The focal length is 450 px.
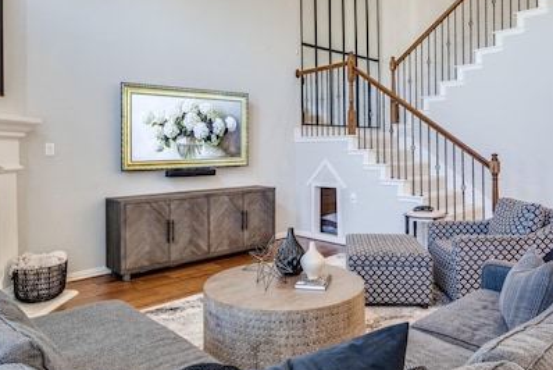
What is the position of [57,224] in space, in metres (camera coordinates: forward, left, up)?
(4.24, 2.00, -0.36)

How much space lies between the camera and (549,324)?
1.07 meters

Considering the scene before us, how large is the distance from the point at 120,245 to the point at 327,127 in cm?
353

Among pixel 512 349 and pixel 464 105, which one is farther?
pixel 464 105

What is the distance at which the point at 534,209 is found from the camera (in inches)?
132

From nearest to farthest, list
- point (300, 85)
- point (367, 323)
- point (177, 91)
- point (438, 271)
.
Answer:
1. point (367, 323)
2. point (438, 271)
3. point (177, 91)
4. point (300, 85)

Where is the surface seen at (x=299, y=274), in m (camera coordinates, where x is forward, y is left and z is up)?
(2.58, -0.13, -0.51)

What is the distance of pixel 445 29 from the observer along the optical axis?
676 centimetres

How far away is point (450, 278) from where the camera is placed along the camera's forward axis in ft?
11.1

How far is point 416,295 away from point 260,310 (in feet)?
5.50

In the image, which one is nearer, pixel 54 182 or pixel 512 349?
pixel 512 349

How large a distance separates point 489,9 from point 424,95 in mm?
1489

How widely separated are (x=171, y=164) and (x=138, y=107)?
69 cm

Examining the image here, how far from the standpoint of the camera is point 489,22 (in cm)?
627

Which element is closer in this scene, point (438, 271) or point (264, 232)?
point (438, 271)

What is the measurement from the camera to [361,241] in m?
3.69

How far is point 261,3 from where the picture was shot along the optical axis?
5.71 m

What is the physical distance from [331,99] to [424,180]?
1812 mm

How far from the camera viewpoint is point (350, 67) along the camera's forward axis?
18.3ft

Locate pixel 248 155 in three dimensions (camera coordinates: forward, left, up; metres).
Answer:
(5.58, 0.35, 0.37)

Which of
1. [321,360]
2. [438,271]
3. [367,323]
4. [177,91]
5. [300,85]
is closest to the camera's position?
[321,360]

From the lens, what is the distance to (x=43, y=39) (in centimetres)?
406

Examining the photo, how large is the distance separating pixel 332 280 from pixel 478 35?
5390 millimetres
